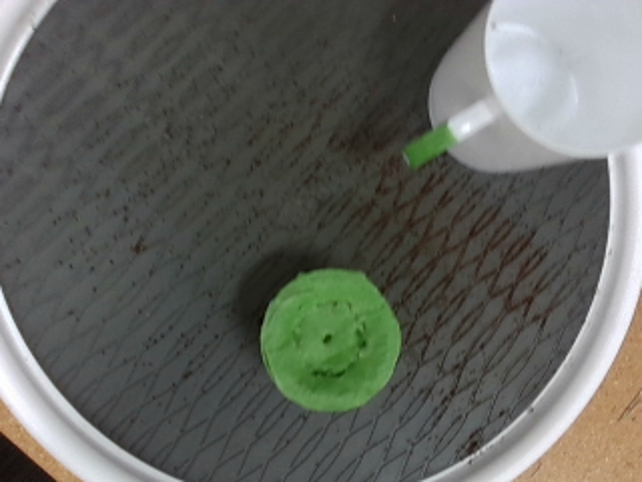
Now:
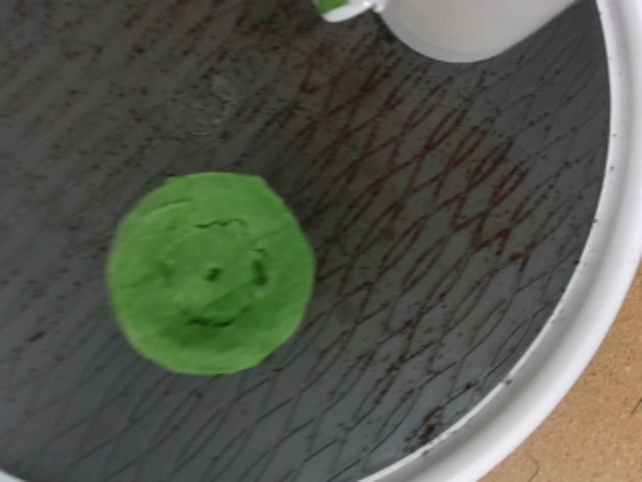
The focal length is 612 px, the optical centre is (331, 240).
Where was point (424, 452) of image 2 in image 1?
[469, 461]
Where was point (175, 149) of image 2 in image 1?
[286, 237]
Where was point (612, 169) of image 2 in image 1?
[611, 253]
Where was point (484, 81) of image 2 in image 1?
[514, 185]
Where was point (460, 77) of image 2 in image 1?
[495, 182]
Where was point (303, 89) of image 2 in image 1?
[378, 191]
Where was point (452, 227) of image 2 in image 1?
[489, 295]
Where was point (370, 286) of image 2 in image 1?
[428, 338]
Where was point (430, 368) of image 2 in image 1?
[473, 399]
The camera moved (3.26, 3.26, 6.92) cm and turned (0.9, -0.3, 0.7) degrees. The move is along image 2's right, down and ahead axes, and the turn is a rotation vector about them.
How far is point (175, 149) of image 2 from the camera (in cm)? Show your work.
Match in image 1: (286, 237)
Lens distortion: small
Corrected for the turn = (286, 237) rotated by (-0.9, 0.3, -0.7) degrees = (289, 247)
Shift in x = 289 - 175 = 114 px
Pixels from centre = 289 - 331 = -42 px
Depth = (focal length * move right - pixels from centre * move ahead) / shift = (612 * 3.26 - (-42) * 6.92) / 114 = (1995.12 - (-290.64)) / 114 = 2285.76 / 114 = 20.1 cm
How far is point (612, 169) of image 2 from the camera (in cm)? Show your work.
Match in image 1: (611, 253)
Lens distortion: small
Corrected for the turn = (611, 253) rotated by (-0.9, 0.3, -0.7) degrees = (615, 259)
Shift in y = 259 - 169 = 90 px
Pixels from centre = 259 - 240 = 19 px
Depth = (focal length * move down - pixels from centre * move ahead) / shift = (612 * 3.26 - 19 * 6.92) / 90 = (1995.12 - 131.48) / 90 = 1863.64 / 90 = 20.7 cm
